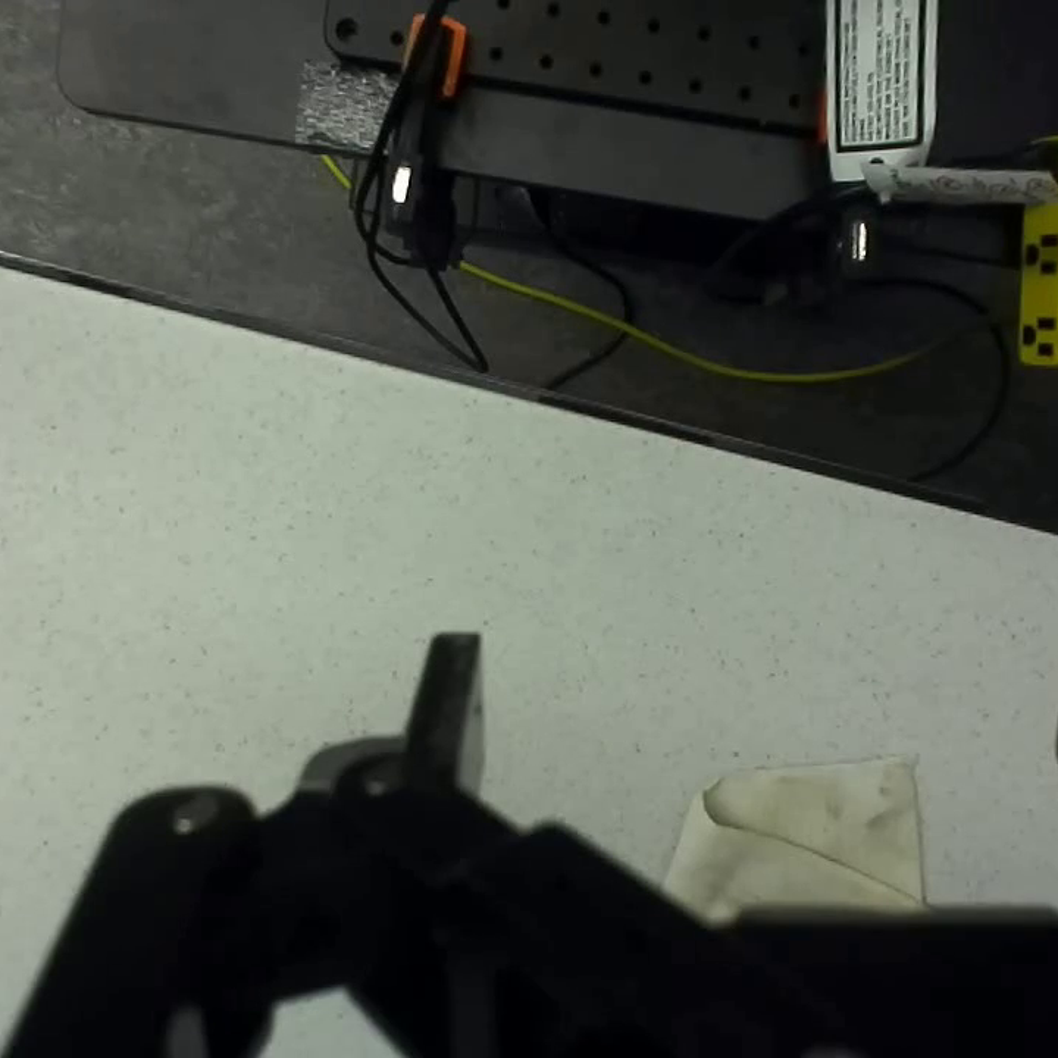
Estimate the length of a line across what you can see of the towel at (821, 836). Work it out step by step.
True size ≈ 12.2 cm
Opposite edges: (676, 844), (921, 832)
Size in the image = √((921 - 676)² + (844 - 832)²) = 245 px
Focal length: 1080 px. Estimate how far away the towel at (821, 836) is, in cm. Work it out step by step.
Distance from the camera = focal length × true size / size in the image = 1080 × 12.2 / 245 = 53.8 cm
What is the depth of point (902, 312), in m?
1.338
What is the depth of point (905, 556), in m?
0.527
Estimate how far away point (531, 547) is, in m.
0.539
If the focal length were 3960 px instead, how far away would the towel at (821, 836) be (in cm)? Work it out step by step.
Distance from the camera = focal length × true size / size in the image = 3960 × 12.2 / 245 = 197.2 cm
